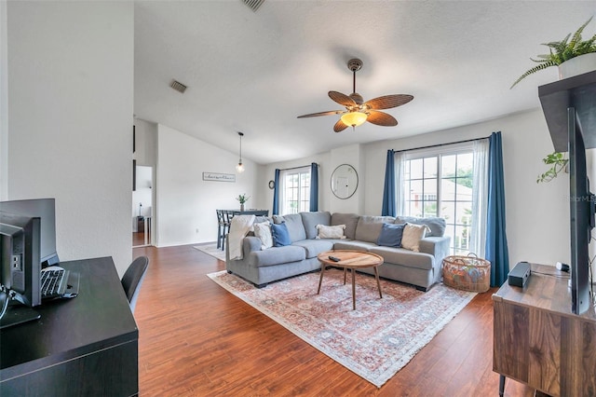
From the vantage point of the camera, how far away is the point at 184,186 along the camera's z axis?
642 cm

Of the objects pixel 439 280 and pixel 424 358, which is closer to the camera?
pixel 424 358

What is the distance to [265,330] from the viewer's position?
2279 mm

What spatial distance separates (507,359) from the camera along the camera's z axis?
1.36 metres

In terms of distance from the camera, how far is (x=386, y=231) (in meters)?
3.99

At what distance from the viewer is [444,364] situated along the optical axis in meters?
1.82

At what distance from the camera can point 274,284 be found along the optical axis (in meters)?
3.45

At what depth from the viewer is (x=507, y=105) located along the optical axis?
3.18 meters

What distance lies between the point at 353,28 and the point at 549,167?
306 cm

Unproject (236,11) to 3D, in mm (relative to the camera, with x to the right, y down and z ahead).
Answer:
(-604, -1820, 2377)

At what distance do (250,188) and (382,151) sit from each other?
436 centimetres

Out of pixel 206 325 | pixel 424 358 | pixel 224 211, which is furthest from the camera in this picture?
pixel 224 211

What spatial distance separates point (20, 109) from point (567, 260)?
5.73m

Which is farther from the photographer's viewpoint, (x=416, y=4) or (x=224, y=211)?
(x=224, y=211)

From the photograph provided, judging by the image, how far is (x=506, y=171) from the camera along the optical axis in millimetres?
3467

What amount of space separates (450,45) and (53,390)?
3342 mm

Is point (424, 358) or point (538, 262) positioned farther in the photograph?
point (538, 262)

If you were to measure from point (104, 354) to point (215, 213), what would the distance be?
650 centimetres

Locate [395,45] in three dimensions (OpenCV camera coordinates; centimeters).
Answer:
(96, -152, 242)

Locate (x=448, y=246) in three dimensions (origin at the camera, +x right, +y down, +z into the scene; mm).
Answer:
(2294, 732, 3719)

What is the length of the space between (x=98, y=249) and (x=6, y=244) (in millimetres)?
1478

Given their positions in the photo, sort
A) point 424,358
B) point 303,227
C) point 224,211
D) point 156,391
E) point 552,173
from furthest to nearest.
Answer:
point 224,211
point 303,227
point 552,173
point 424,358
point 156,391

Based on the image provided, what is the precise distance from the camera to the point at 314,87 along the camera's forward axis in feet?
11.1
